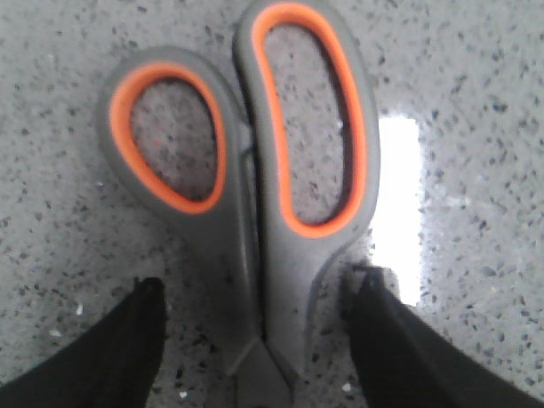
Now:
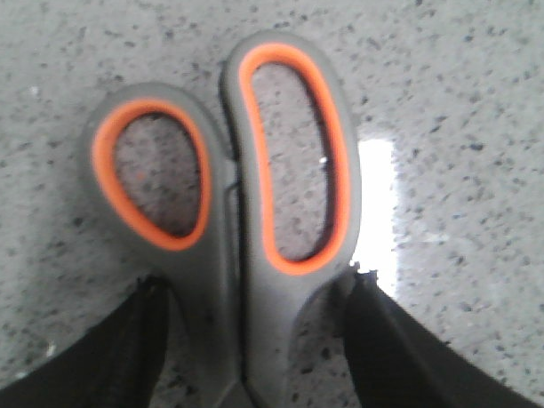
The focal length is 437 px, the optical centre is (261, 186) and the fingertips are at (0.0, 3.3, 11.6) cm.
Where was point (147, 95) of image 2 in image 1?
[160, 60]
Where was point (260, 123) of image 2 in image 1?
[274, 85]
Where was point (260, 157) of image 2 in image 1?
[274, 120]
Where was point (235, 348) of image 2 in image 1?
[254, 307]
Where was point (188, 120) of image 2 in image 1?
[202, 84]
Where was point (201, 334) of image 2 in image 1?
[221, 294]
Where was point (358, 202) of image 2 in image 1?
[376, 165]
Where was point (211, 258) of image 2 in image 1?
[229, 221]
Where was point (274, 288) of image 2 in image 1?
[291, 251]
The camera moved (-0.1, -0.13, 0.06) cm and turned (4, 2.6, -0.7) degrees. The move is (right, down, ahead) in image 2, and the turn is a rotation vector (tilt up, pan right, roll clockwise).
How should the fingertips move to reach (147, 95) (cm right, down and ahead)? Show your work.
In image 1: (160, 60)
Lens distortion: small
Corrected for the turn = (160, 60) rotated by (-4, -2.6, 0.7) degrees = (142, 90)
Shift in x = 142 - 147 = -5 px, too small to triangulate
Depth ≈ 12.3 cm
Right of the camera = (x - centre x) * depth / focal length = (147 - 261) * 12.3 / 437 = -3.2 cm
Down from the camera = (y - centre y) * depth / focal length = (95 - 186) * 12.3 / 437 = -2.6 cm
From the fingertips = (right, down, depth) - fingertips = (-3.2, -2.6, 12.3) - (0.0, 3.3, 11.6) = (-3.2, -5.9, 0.7) cm
Between the fingers? no
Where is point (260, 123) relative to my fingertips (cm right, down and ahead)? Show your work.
In image 1: (274, 85)
Lens distortion: small
Corrected for the turn = (274, 85) rotated by (-4, -2.6, 0.7) degrees = (255, 117)
Shift in y = 117 - 123 = -6 px, too small to triangulate
Depth ≈ 12.4 cm
Right of the camera = (x - centre x) * depth / focal length = (260 - 261) * 12.4 / 437 = 0.0 cm
Down from the camera = (y - centre y) * depth / focal length = (123 - 186) * 12.4 / 437 = -1.8 cm
From the fingertips = (right, down, depth) - fingertips = (0.0, -1.8, 12.4) - (0.0, 3.3, 11.6) = (0.0, -5.1, 0.8) cm
Between the fingers? no
